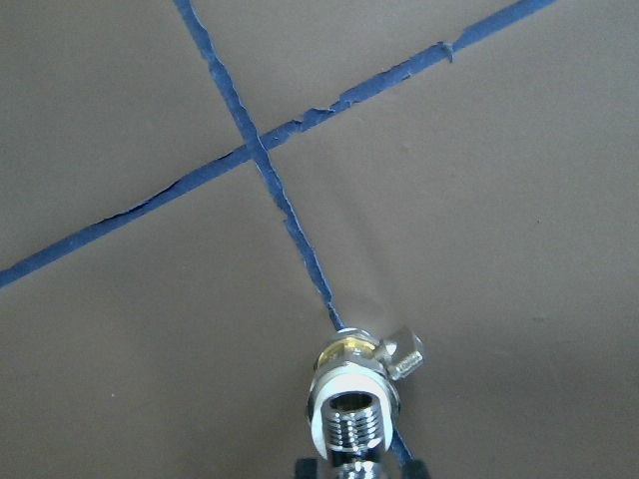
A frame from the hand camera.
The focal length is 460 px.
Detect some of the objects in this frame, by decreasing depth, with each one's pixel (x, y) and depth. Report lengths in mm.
- blue tape: [219, 73]; 282 mm
- blue tape: [363, 89]; 274 mm
- metal valve fitting: [326, 371]; 210 mm

